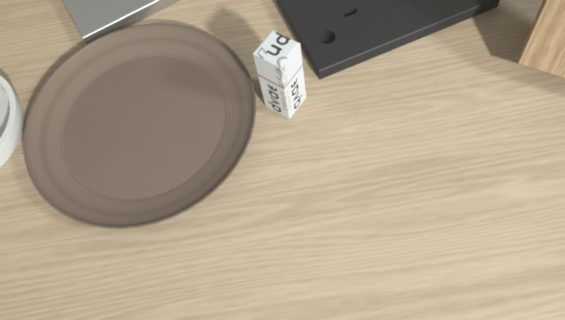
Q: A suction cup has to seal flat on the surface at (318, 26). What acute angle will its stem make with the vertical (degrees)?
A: 0°
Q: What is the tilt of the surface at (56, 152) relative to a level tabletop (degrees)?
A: 17°
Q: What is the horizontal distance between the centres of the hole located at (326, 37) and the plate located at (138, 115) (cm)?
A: 13.3 cm
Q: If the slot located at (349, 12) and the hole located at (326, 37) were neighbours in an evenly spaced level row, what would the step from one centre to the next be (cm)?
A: 2.6 cm
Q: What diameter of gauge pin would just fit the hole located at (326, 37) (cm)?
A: 1.2 cm
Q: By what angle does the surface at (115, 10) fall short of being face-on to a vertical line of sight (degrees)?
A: 0°
